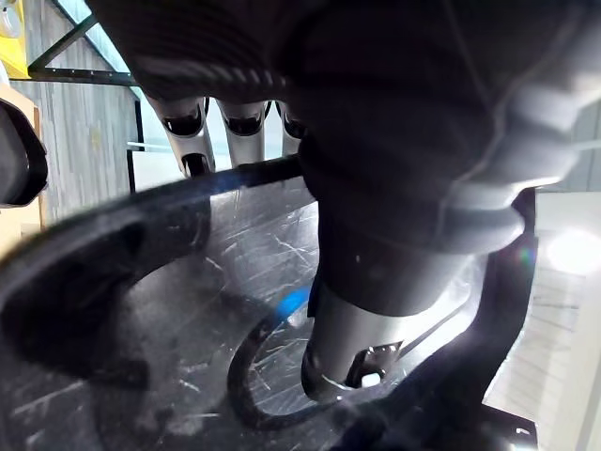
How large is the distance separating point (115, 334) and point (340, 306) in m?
0.084

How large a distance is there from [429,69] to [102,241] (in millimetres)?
93

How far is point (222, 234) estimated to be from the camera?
10.9cm

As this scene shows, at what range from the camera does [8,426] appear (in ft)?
0.237

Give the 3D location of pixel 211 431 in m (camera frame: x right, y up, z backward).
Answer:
(-0.044, -0.090, -0.130)

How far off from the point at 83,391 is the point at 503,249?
0.220 meters

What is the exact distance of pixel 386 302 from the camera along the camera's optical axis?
0.241 ft

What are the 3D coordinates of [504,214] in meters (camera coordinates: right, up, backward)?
(0.043, 0.004, -0.062)

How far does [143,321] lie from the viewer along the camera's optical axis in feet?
0.358

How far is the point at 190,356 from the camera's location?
122 mm

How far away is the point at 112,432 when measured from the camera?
104 millimetres

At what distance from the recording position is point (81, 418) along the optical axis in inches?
3.66

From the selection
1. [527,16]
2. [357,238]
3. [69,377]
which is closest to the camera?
[527,16]

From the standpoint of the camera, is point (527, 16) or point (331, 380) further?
point (331, 380)

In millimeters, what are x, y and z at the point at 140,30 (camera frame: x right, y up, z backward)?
(-36, 44, -61)

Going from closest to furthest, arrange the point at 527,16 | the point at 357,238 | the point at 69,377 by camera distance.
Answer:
the point at 527,16 < the point at 357,238 < the point at 69,377

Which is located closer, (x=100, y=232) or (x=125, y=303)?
(x=100, y=232)

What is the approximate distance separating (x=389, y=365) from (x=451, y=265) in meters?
0.044

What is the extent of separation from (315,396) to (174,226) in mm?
78

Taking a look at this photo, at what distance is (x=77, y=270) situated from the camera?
0.283 feet

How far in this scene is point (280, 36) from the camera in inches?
2.18

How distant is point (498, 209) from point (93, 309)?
0.400ft
